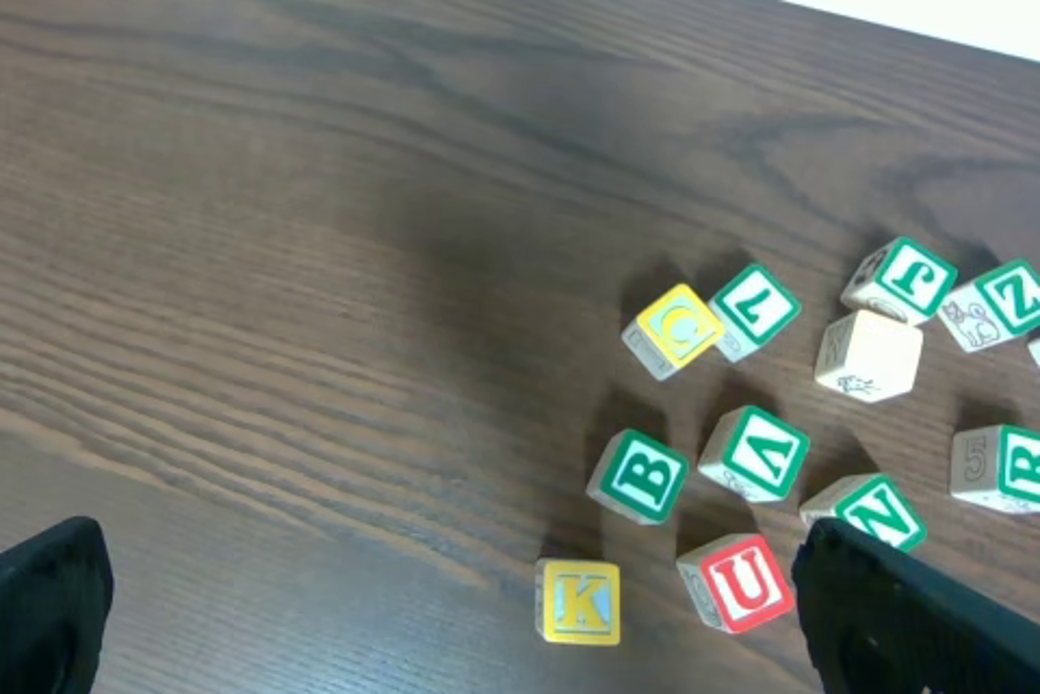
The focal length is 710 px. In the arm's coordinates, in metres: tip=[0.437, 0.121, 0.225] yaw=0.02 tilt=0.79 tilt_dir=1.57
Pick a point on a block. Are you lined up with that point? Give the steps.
Block: at (757, 443)
Spot straight below the gripper: (437, 556)
Gap right in the image ≈ 0.134 m
Gap up in the image ≈ 0.045 m
Image right, in the arm's axes = (cos(yaw), sin(yaw)) = (cos(0.02), sin(0.02)) = (1.000, 0.020)
Image up, in the arm's axes = (-sin(yaw), cos(yaw)) = (-0.020, 1.000)
Move = gap right × image right + gap up × image up = 0.134 × (1.000, 0.020) + 0.045 × (-0.020, 1.000) = (0.133, 0.048) m
New position = tip + move = (0.437, 0.121) + (0.133, 0.048) = (0.570, 0.169) m
Length of the move = √(0.133² + 0.048²) = 0.141 m
Lined up (within 0.02 m)? 0.141 ≥ 0.02, so no
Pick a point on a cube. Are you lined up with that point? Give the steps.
Cube: at (742, 595)
Spot straight below the gripper: (437, 556)
Gap right in the image ≈ 0.121 m
Gap up in the image ≈ -0.014 m
Image right, in the arm's axes = (cos(yaw), sin(yaw)) = (cos(0.02), sin(0.02)) = (1.000, 0.020)
Image up, in the arm's axes = (-sin(yaw), cos(yaw)) = (-0.020, 1.000)
Move = gap right × image right + gap up × image up = 0.121 × (1.000, 0.020) + (-0.014) × (-0.020, 1.000) = (0.121, -0.012) m
New position = tip + move = (0.437, 0.121) + (0.121, -0.012) = (0.558, 0.109) m
Length of the move = √(0.121² + (-0.012)²) = 0.122 m
Lined up (within 0.02 m)? 0.122 ≥ 0.02, so no
